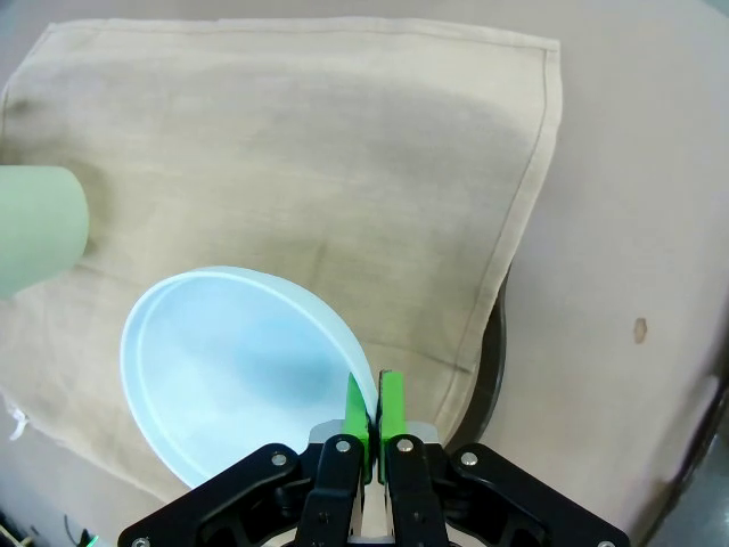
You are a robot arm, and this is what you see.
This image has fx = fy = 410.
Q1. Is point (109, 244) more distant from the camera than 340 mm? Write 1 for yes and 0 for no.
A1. 0

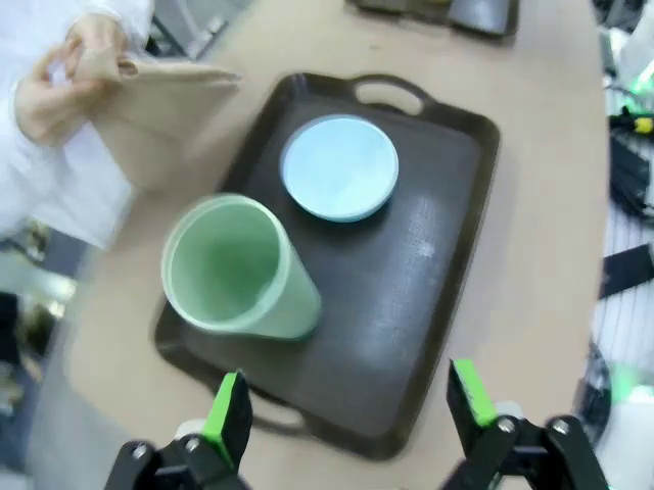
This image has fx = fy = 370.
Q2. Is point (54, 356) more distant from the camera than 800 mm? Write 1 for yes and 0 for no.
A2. 1

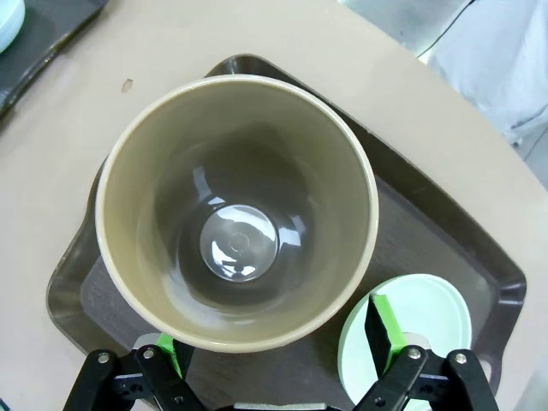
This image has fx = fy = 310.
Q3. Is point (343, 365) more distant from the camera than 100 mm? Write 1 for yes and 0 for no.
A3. 1

